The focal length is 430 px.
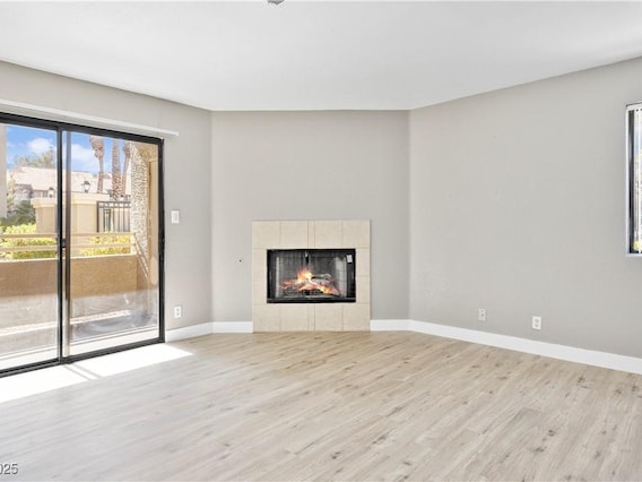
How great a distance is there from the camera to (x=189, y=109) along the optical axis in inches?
188

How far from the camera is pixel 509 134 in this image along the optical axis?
4.31 metres

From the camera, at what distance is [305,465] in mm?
2185

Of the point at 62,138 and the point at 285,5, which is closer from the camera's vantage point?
the point at 285,5

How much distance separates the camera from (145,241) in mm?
4491

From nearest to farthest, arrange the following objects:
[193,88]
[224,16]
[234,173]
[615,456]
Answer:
1. [615,456]
2. [224,16]
3. [193,88]
4. [234,173]

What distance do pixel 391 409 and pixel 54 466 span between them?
1.94 metres

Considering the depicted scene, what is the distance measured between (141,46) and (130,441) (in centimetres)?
271

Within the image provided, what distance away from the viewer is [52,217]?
376cm

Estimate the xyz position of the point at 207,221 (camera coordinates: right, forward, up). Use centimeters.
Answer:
(-131, 498, 23)

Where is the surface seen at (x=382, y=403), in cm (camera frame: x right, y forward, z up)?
(42, 296, -111)

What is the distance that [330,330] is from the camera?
501 centimetres

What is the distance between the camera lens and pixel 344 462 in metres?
2.21

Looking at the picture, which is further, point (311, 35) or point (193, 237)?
point (193, 237)

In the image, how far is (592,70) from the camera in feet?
12.4

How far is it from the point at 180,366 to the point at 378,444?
6.81ft

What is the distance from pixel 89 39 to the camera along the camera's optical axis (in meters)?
3.06

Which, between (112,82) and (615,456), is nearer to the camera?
(615,456)

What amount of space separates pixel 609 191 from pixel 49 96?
4872 millimetres

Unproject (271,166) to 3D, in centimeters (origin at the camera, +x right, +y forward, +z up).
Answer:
(-57, 503, 86)

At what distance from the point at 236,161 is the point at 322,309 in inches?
78.4

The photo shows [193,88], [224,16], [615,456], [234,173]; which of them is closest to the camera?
[615,456]

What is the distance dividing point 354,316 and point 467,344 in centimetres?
127
